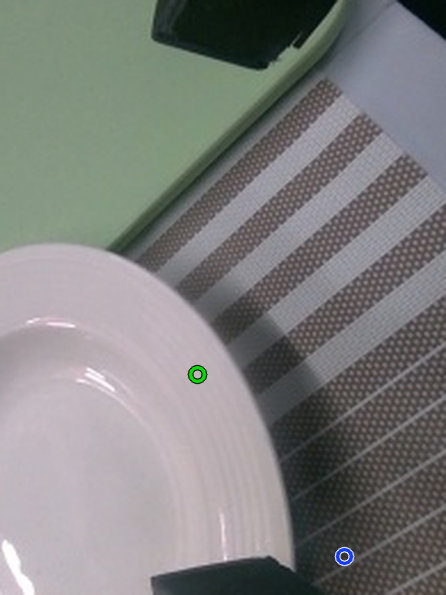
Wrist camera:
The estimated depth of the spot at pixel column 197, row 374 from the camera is 15 cm.
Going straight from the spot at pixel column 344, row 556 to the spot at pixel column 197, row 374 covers 7 cm.
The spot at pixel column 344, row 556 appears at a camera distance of 15 cm.
